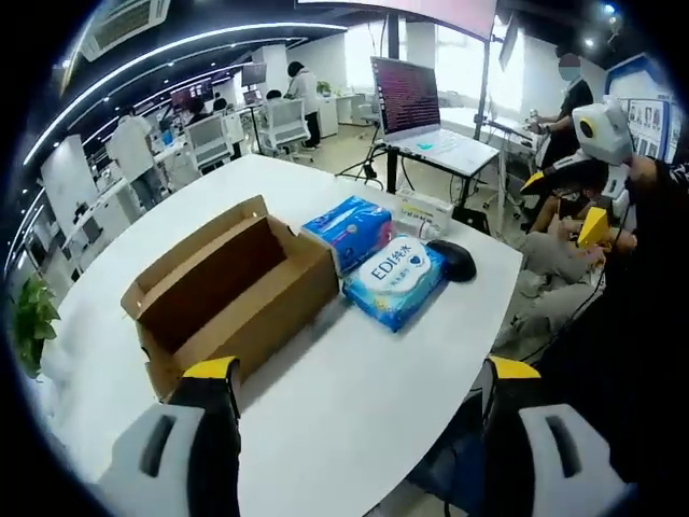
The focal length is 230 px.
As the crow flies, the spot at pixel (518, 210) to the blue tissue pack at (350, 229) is 84.0 inches.
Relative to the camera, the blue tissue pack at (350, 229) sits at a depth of 14.3 inches.
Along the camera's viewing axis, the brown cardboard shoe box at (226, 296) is 13.3 inches out.
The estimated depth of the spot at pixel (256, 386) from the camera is 9.7 inches.
